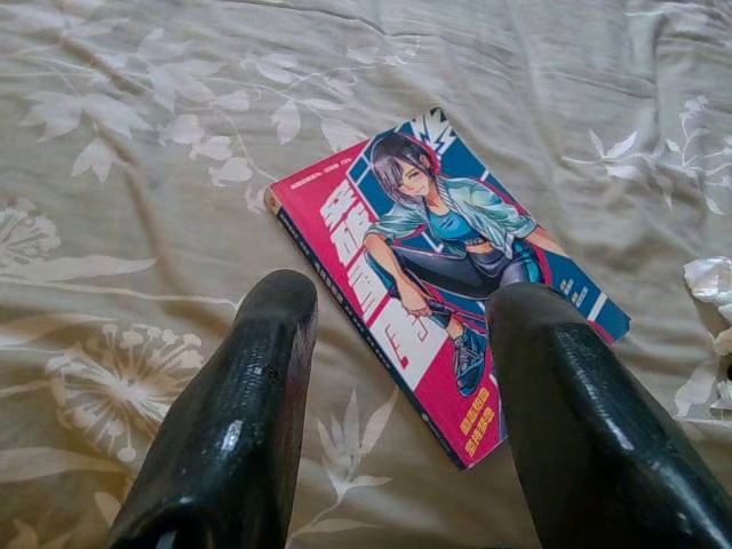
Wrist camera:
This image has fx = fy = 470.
How far away does the point at column 494, row 431 sit from the point where this was shot, in cm? Answer in JSON.
=> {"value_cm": 25.4}
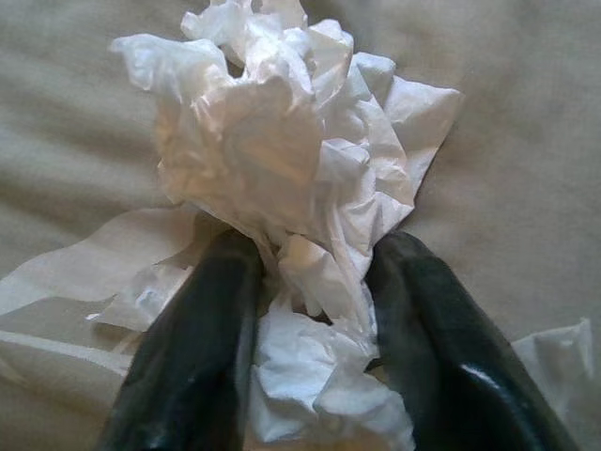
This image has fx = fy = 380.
How far away does the point at column 374, row 143 sit from the point where this was shot, in cm? Answer in JSON.
=> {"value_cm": 9.8}
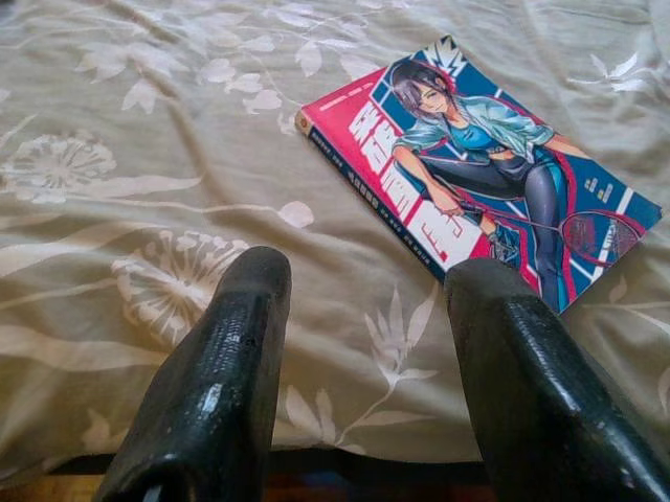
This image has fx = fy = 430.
How far away does the point at column 567, row 28 sit from the point where this was shot, in cm? Answer in JSON.
=> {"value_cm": 38.7}
